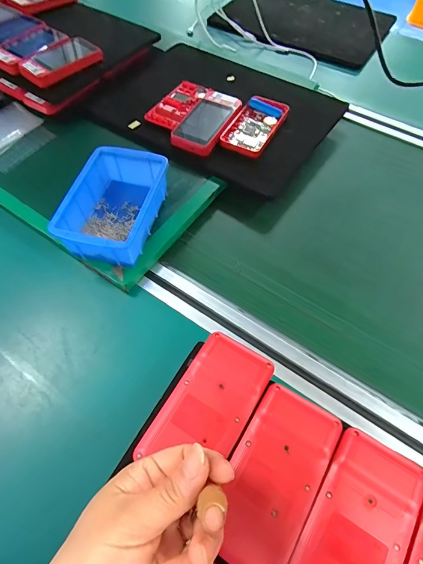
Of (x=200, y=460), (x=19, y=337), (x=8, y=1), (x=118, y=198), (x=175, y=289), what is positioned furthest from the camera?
(x=8, y=1)

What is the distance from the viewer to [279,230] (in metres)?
0.483

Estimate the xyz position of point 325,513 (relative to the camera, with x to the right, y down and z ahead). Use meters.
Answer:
(0.078, 0.158, 0.240)

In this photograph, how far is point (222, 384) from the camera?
0.282 metres

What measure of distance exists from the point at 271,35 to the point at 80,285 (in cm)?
65.0

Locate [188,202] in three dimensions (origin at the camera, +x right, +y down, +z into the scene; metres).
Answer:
(-0.031, -0.106, 0.469)

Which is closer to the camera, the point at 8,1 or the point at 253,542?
the point at 253,542

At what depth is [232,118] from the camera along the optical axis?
0.530 meters

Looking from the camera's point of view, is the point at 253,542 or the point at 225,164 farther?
the point at 225,164

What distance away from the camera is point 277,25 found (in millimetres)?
752

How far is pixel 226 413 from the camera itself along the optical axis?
10.75 inches

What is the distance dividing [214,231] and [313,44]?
20.79 inches

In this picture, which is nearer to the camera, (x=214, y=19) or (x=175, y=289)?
(x=175, y=289)

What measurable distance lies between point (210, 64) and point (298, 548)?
68.6 cm

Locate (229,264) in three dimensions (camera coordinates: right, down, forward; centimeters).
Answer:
(2.3, -2.3, 45.1)

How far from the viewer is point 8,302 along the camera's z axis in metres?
0.568

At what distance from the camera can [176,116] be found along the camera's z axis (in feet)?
1.820

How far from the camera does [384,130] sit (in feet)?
1.968

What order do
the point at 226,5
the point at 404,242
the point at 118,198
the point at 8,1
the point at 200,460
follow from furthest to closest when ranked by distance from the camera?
the point at 226,5, the point at 8,1, the point at 404,242, the point at 118,198, the point at 200,460

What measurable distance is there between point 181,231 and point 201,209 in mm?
45

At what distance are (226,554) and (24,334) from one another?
20.14 inches

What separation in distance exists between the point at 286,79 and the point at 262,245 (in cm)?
36.6

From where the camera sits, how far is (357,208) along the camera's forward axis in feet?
1.775
